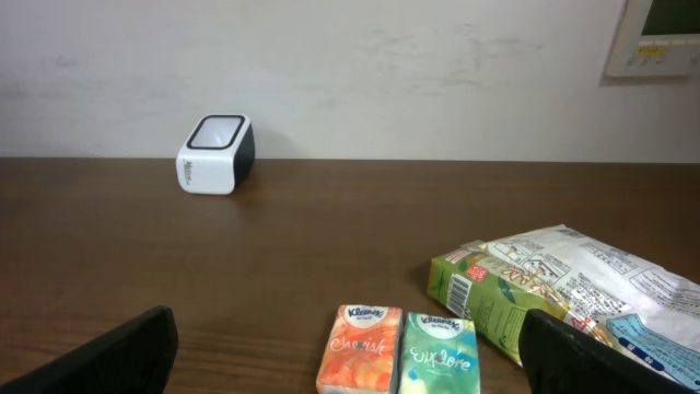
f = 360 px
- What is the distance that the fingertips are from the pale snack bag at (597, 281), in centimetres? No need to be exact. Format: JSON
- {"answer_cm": 27}
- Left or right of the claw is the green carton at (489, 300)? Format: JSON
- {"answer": "right"}
